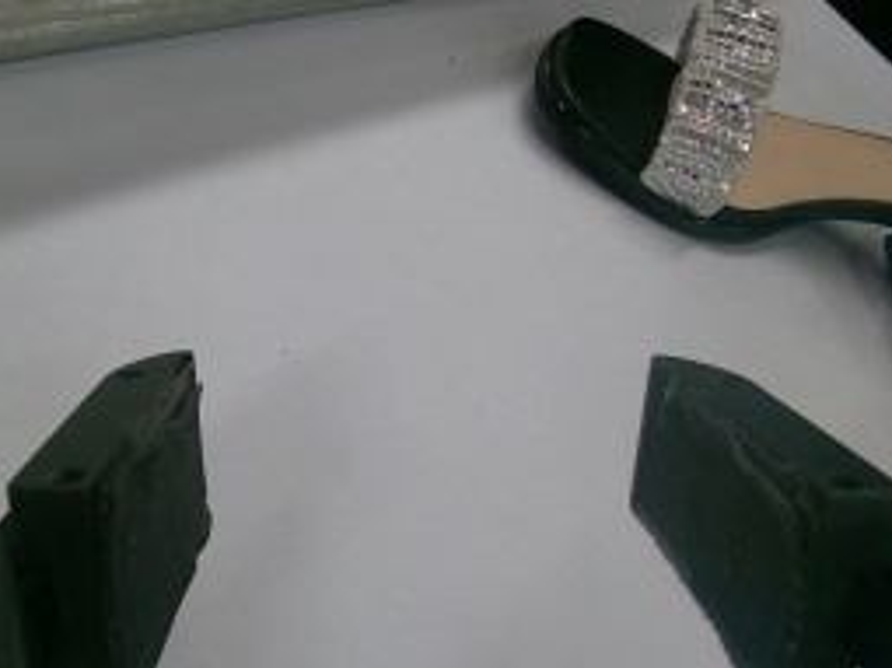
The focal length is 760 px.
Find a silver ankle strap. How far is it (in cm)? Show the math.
Location: (732, 36)
Endpoints: (671, 90), (757, 120)
Span in pixels = sqrt((757 - 671)^2 + (120 - 90)^2) = 91 px
True span ≈ 3.0 cm
Distance from the camera = focal length * true span / span in pixels = 760 * 3.0 / 91 = 25.1 cm
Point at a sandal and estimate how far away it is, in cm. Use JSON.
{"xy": [732, 169], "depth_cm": 26.0}
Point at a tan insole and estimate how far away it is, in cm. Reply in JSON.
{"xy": [813, 162], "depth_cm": 29.2}
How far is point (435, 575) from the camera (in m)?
0.170
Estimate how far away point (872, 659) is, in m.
0.073
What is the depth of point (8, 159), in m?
0.177
